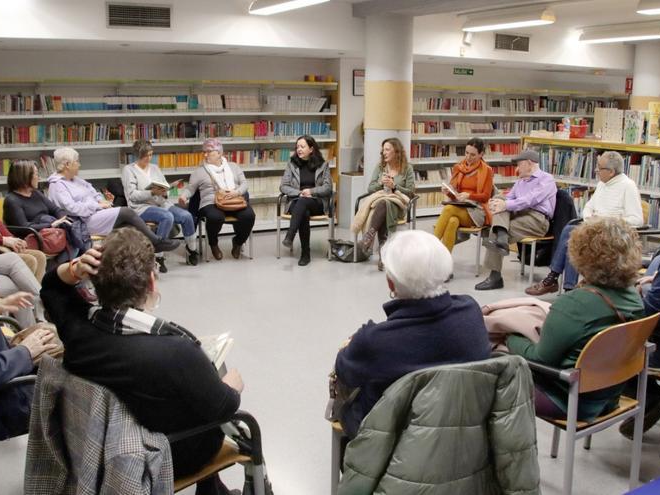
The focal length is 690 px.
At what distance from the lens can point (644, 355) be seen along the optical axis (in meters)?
2.72

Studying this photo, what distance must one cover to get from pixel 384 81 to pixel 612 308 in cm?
624

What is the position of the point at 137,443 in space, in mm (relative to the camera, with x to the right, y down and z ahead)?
(-531, 541, 1892)

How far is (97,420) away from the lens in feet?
6.17

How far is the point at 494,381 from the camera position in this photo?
1927 mm

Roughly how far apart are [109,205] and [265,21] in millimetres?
2854

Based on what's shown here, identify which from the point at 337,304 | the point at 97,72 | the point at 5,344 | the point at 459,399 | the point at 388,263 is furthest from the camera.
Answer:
the point at 97,72

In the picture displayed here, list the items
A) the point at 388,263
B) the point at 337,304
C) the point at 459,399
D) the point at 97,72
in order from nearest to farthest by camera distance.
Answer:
the point at 459,399 → the point at 388,263 → the point at 337,304 → the point at 97,72

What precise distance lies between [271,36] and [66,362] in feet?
21.2

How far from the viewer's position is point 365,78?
8641 mm

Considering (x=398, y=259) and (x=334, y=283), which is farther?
(x=334, y=283)

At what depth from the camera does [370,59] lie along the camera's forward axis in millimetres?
8391

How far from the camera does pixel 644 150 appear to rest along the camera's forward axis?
6515 millimetres

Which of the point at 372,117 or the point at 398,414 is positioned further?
the point at 372,117

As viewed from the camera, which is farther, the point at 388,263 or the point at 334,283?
the point at 334,283

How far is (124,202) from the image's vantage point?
24.2 feet

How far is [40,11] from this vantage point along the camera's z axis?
655 cm

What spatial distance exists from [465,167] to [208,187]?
106 inches

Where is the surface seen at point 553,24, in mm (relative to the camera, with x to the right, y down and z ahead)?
(3343, -3335, 10257)

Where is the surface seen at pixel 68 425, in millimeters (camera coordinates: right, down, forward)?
(-759, 516, 1990)

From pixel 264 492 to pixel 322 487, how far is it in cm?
69

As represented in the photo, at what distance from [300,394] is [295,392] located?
0.04m

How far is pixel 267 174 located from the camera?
9.44 meters
